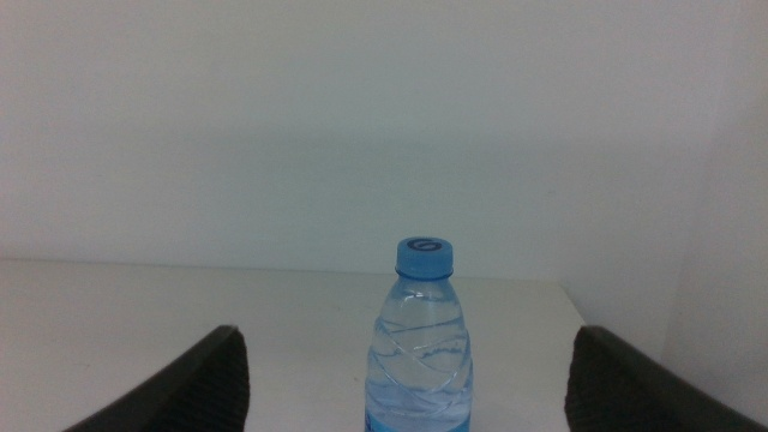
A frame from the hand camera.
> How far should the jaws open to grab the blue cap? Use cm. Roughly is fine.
3
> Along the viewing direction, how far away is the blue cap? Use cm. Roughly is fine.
30
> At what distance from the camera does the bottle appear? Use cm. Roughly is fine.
30
